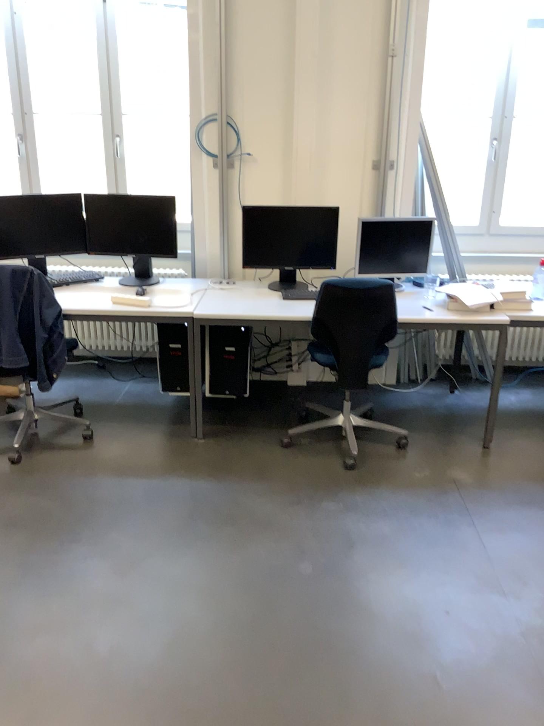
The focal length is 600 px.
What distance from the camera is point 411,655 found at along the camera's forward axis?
1.93 metres

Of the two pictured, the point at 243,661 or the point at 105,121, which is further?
the point at 105,121

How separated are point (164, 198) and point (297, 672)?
2649 millimetres

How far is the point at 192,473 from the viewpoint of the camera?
298cm

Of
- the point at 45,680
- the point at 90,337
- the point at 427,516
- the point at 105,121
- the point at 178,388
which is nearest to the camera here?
the point at 45,680

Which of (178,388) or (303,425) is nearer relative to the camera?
(303,425)

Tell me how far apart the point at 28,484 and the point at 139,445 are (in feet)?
1.98

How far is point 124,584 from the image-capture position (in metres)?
2.22

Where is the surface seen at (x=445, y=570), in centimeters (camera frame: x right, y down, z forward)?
(67, 83, 232)

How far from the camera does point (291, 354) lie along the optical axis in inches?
160

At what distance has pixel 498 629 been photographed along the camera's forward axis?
204cm

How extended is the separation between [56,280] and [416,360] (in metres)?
2.40

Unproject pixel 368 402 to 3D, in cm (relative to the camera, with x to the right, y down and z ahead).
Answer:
(60, 29, 374)

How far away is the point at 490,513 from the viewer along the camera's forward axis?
2.68m

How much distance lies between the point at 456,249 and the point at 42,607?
127 inches

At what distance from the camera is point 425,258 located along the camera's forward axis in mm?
3592

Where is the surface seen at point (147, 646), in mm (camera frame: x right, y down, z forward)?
(-400, 943, 1953)

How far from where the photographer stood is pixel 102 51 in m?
4.07

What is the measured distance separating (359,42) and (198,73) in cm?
95

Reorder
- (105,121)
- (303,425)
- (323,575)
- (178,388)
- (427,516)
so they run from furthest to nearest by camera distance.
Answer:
(105,121) > (178,388) > (303,425) > (427,516) > (323,575)

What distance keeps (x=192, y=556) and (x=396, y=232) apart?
2.16m

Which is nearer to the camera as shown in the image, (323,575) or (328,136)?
(323,575)

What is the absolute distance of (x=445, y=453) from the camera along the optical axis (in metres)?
3.21
